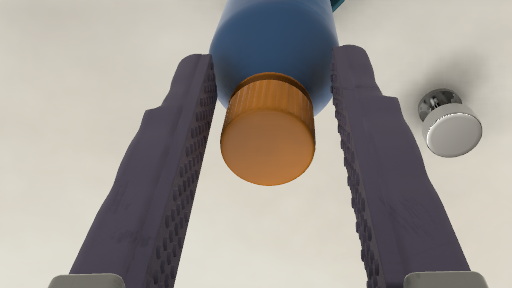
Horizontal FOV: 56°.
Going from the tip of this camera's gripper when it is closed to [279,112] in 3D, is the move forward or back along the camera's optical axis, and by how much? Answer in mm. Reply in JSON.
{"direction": "back", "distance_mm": 35}

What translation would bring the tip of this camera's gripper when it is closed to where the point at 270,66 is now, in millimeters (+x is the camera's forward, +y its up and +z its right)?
(-11, 0, -1)

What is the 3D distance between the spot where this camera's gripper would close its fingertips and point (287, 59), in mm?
10

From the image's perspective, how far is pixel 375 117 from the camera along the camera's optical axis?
119 mm

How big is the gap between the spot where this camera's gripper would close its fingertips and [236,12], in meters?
0.027

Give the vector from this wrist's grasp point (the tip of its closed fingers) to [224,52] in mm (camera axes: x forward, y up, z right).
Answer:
(3, 7, -17)

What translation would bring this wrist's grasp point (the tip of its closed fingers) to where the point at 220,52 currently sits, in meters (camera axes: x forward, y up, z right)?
(0.005, 0.008, -0.019)

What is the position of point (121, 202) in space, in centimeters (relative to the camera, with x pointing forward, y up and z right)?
(9.9, -1.2, -2.8)

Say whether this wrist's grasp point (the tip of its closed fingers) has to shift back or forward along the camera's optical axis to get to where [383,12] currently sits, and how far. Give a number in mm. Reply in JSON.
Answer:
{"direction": "forward", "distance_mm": 161}

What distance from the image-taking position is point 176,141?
11.8 cm

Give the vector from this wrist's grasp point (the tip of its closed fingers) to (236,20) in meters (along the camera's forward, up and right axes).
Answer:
(0.004, 0.019, -0.013)

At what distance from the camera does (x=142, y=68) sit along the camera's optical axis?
14.27 inches

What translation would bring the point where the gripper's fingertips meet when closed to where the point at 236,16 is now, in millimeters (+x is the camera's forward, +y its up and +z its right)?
(5, 21, -13)

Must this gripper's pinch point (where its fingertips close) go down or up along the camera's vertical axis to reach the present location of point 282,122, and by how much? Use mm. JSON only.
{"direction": "down", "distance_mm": 19}

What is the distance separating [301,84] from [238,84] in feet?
0.072

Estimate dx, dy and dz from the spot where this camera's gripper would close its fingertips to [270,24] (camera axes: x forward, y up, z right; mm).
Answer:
(-2, 16, -1)

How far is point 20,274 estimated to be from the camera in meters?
0.507

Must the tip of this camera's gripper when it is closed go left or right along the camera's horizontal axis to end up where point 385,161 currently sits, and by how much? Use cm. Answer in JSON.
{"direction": "right", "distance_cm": 2.2}

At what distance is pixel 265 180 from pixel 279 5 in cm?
6.5
